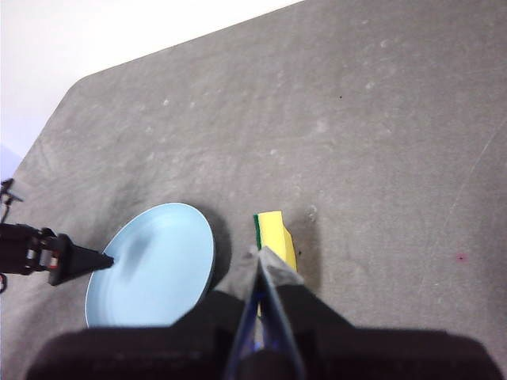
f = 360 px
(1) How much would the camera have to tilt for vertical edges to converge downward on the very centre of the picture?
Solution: Approximately 43 deg
